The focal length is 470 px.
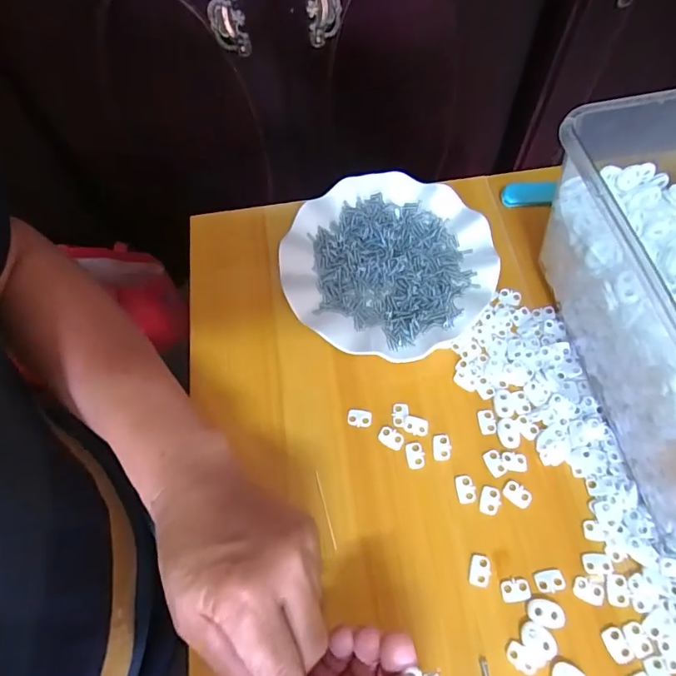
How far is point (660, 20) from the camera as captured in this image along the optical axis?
566 mm

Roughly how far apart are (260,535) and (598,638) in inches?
9.14

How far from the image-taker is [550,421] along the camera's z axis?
0.361m

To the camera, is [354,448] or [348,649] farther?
[354,448]

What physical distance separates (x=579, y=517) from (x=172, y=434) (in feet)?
0.928

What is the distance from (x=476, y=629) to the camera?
0.308 metres

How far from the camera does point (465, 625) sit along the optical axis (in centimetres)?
31.0

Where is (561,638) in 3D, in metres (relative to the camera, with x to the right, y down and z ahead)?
(0.142, 0.191, 0.301)

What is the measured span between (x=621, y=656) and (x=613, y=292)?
0.750 ft

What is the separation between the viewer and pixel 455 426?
36.6 centimetres

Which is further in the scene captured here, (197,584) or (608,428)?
(608,428)

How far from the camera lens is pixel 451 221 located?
437mm

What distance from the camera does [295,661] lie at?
0.732ft

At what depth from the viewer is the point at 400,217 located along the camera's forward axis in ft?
1.458

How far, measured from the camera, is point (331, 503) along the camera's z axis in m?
0.346

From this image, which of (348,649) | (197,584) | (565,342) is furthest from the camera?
(565,342)

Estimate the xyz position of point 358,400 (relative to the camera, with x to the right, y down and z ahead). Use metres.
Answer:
(0.016, 0.050, 0.378)

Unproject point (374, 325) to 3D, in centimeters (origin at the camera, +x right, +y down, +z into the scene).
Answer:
(3.0, -1.1, 39.5)

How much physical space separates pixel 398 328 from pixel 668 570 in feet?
0.804

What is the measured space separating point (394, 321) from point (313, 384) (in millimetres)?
84

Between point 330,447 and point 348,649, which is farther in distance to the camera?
point 330,447

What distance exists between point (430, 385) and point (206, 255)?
0.239m

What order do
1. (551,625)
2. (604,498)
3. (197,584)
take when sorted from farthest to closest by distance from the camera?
(604,498)
(551,625)
(197,584)
